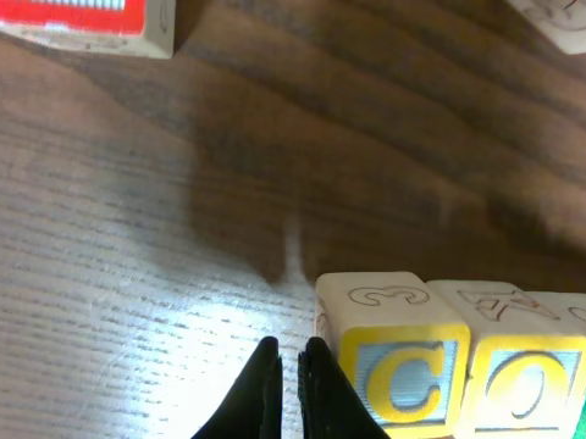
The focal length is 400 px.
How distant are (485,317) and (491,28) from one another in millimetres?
72

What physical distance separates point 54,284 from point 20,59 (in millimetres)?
57

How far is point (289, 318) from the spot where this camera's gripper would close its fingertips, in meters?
0.02

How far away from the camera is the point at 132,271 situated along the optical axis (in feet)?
0.35

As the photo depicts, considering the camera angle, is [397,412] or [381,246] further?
[381,246]

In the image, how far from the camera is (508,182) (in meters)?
0.11

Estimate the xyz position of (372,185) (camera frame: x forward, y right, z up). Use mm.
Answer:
(107, 21, 9)

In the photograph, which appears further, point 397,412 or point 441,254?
point 441,254

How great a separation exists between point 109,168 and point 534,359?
4.35 inches

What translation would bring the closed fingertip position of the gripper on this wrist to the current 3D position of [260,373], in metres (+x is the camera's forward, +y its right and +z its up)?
(-0.021, -0.004, 0.005)

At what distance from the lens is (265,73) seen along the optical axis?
9.7cm

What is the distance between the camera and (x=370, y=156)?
0.10 m

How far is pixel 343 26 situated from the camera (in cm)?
9.6

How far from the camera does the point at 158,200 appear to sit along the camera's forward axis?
103mm

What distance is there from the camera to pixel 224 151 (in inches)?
3.97

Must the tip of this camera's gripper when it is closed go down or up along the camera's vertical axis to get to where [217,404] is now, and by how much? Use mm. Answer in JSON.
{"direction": "down", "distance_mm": 23}

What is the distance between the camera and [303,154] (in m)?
0.10

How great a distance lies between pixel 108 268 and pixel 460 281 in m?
0.10

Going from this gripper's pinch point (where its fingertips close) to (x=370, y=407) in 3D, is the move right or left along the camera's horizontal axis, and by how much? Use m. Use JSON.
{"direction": "right", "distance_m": 0.019}

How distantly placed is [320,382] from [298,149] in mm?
57

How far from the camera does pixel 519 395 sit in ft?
0.30

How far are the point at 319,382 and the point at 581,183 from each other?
9.6 cm

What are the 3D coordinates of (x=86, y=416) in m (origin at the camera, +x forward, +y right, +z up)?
(0.117, -0.062, -0.059)

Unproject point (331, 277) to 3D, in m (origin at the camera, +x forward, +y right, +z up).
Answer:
(0.109, 0.011, -0.016)

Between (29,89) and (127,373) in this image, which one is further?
(127,373)
